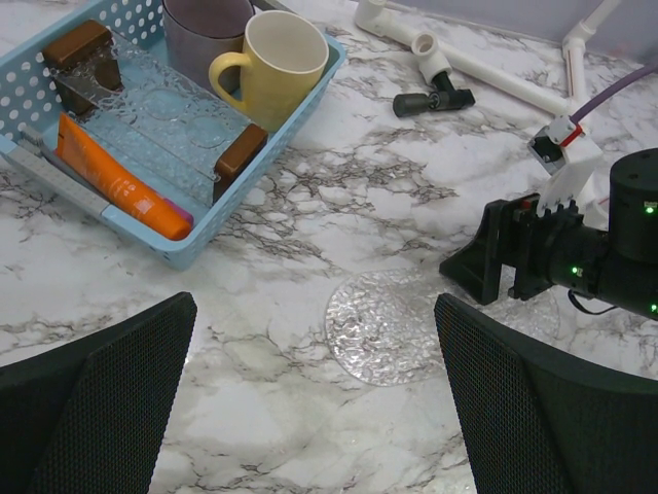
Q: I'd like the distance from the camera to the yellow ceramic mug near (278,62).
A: 15.6 in.
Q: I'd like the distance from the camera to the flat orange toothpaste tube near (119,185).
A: 13.1 in.
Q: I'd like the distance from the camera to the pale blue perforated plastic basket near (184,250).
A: 12.2 in.
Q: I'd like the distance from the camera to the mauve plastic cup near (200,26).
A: 15.1 in.
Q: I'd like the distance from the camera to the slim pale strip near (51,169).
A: 11.6 in.
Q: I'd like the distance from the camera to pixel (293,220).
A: 17.0 in.
